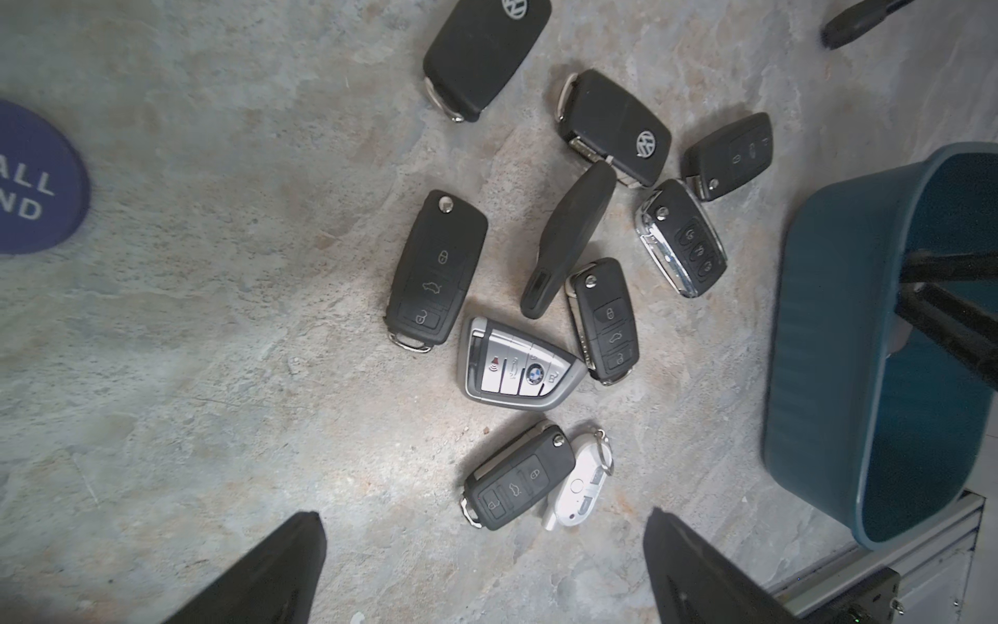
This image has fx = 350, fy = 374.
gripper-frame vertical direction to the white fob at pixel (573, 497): Down
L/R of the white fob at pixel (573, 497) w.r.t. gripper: Right
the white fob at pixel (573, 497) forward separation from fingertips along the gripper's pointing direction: 8.0 centimetres
